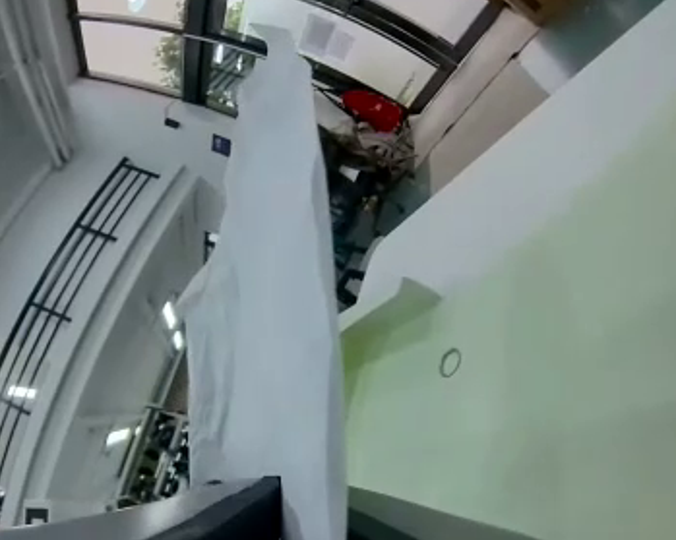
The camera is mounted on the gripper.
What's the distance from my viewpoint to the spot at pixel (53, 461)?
1754 mm.
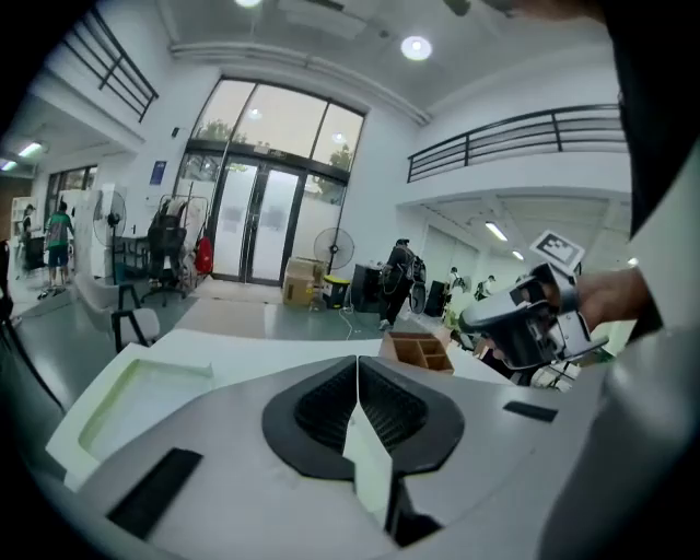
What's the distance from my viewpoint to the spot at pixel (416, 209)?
3838 mm.
